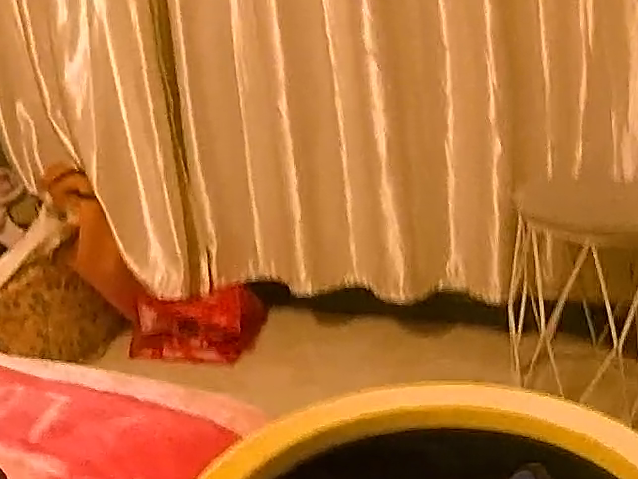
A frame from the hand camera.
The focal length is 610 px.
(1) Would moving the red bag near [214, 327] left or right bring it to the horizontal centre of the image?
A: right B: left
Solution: A
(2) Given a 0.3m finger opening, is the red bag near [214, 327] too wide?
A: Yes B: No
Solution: B
